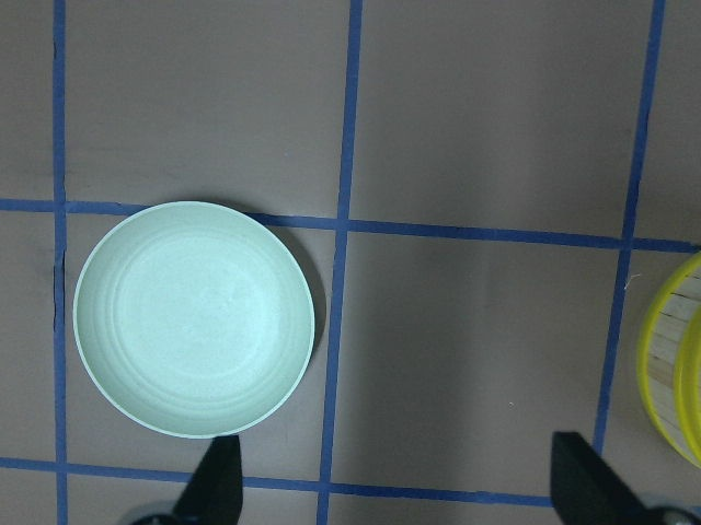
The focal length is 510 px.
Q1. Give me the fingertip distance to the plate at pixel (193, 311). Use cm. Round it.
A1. approximately 32 centimetres

